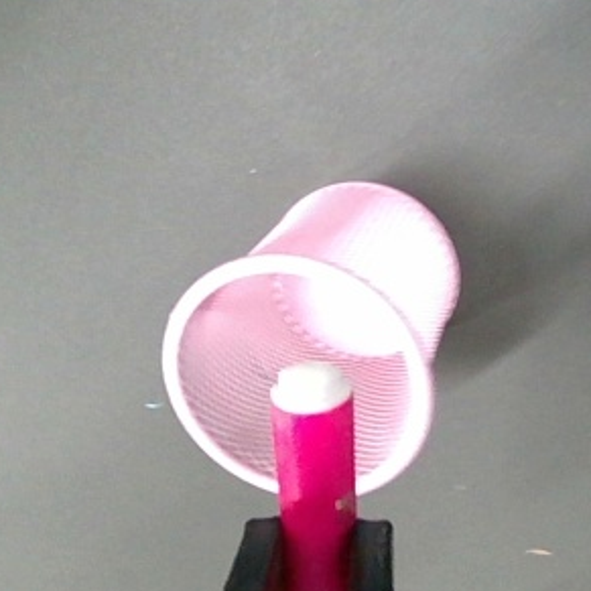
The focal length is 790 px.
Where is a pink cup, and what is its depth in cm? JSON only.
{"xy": [348, 285], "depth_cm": 23.6}
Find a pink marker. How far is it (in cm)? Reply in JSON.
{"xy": [311, 397], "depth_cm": 13.3}
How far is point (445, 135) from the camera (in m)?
0.305
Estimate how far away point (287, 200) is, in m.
0.332
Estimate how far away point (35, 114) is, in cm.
34.2
